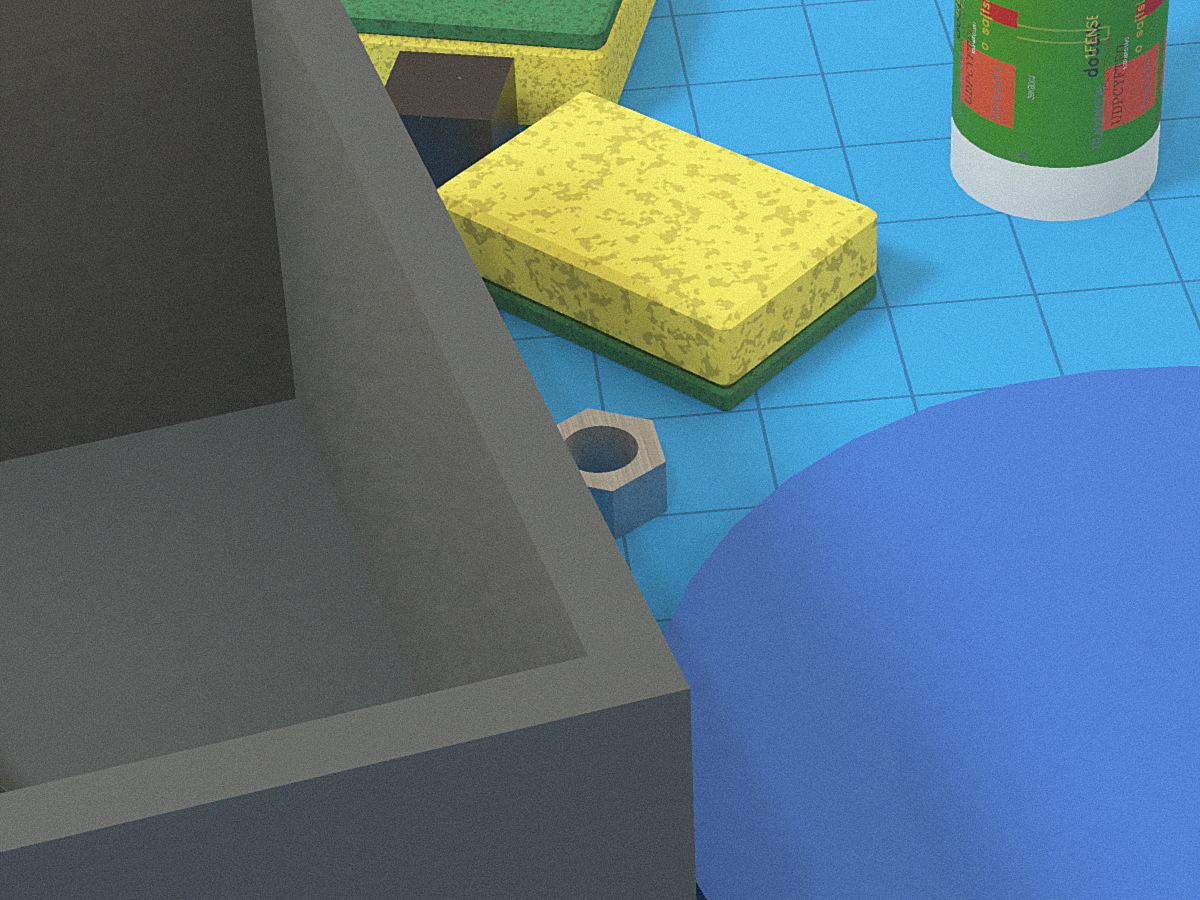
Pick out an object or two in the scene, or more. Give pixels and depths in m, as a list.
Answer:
- nut (619, 466): 0.763 m

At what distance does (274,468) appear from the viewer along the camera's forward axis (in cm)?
76.7

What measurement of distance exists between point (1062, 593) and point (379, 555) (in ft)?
0.458

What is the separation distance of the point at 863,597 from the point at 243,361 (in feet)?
0.504

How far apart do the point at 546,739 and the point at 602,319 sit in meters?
0.276

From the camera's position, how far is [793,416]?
780mm

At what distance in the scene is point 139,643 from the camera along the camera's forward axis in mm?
723

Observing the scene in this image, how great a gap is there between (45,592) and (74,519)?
24mm

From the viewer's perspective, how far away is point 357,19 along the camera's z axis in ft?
2.843

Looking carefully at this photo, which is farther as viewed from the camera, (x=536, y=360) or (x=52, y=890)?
(x=536, y=360)

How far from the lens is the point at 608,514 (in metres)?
0.744

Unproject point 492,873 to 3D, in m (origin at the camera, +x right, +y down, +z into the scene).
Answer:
(-0.016, 0.065, 0.540)

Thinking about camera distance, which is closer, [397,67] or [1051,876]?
[1051,876]

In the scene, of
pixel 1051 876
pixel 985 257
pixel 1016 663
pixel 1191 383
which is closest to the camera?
pixel 1051 876

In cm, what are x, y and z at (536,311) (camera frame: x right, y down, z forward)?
(-1.4, -3.2, 80.7)

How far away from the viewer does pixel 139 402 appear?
77.5 cm

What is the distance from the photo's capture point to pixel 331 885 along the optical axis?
531 mm

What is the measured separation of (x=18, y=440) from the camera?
30.36 inches
